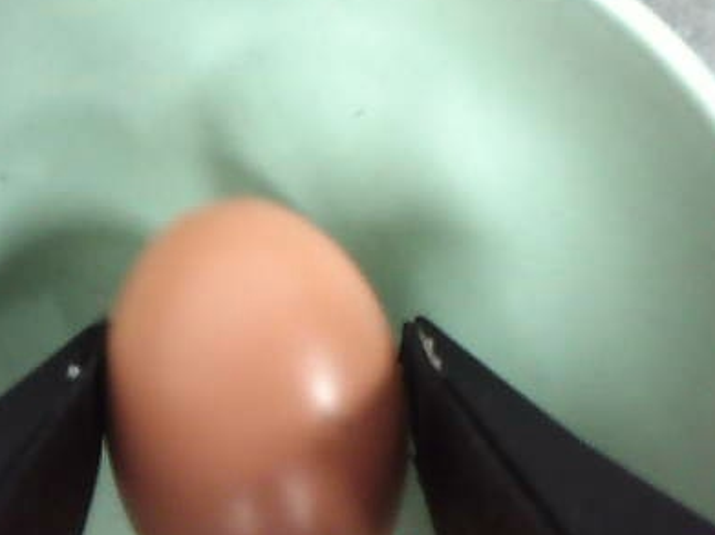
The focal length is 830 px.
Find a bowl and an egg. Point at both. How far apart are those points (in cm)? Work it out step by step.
Bowl: pixel (136, 46), depth ~ 12.5 cm
Egg: pixel (256, 408), depth ~ 9.7 cm
Difference across the image ~ 4.9 cm
Depth difference = 12.5 - 9.7 = 2.8 cm
Distance = sqrt(difference across the image**2 + depth difference**2) = sqrt(4.9**2 + 2.8**2) = 5.6 cm
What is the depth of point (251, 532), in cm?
9.5
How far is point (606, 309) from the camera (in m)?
0.129
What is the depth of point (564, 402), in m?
0.131
